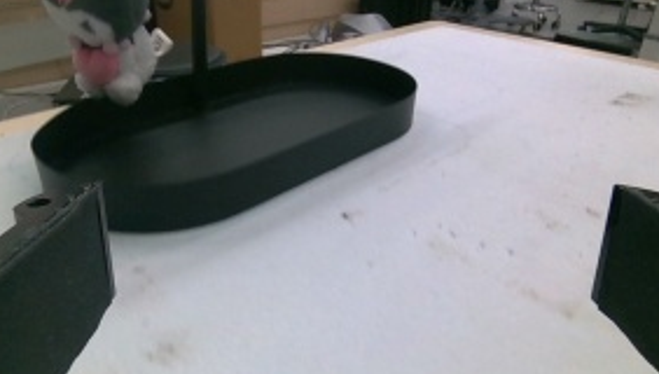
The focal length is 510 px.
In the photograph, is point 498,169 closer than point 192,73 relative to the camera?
Yes

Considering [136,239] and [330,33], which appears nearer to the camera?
[136,239]

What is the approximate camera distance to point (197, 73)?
0.39 metres

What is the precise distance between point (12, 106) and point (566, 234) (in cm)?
234.8

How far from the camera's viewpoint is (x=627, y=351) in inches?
8.38

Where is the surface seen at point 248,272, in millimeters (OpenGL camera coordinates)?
(-39, -41, -242)

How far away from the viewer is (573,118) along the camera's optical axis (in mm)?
441

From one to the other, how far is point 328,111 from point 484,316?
245 mm

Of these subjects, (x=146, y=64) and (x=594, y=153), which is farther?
(x=594, y=153)

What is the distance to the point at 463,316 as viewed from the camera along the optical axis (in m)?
0.23

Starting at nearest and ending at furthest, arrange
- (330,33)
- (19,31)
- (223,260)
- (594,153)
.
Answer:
1. (223,260)
2. (594,153)
3. (19,31)
4. (330,33)

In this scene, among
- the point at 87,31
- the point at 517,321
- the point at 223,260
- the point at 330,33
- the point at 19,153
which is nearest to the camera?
the point at 517,321

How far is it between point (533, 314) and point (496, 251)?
4.6cm

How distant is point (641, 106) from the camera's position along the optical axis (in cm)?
47.5

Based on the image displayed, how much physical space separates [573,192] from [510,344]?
0.499 feet

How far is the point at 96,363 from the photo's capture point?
0.19 m

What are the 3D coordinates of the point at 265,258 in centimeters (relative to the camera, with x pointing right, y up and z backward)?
(-3.2, -3.5, -25.2)

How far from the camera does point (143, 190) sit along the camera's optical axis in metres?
0.25

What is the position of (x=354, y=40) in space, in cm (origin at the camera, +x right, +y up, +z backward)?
(3.3, 20.1, -69.7)

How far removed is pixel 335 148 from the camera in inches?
12.92

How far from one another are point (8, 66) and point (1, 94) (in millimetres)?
645

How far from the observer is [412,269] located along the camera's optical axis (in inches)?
9.86

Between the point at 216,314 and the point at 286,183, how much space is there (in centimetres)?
10.8
